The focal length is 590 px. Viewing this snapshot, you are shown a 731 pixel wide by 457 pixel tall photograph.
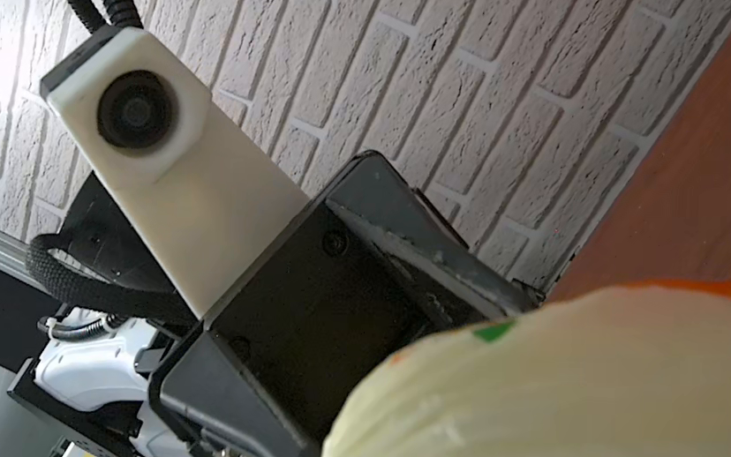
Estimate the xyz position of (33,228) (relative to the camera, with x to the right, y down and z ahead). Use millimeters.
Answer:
(-462, -3, 804)

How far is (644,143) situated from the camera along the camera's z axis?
2.191 ft

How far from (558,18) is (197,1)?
0.390 m

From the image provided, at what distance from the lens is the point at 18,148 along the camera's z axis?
29.32 inches

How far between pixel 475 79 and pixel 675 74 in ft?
0.671

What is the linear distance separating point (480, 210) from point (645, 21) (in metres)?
0.260

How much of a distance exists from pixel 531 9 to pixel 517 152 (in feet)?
0.497

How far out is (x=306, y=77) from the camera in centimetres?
66.2

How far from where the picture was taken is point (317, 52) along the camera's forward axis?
0.647 metres

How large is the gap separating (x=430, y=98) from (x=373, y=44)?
0.086m

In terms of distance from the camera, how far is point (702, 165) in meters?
0.505

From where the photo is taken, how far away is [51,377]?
1.504 ft

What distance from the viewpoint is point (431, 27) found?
625 mm

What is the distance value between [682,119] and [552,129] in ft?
0.459

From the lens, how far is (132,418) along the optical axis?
46.3 cm

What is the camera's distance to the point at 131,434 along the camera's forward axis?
1.550 ft

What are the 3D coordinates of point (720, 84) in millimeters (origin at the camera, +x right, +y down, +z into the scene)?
(301, -118, 518)

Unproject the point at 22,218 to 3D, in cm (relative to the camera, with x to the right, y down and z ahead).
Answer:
(-47.5, -1.6, 79.9)
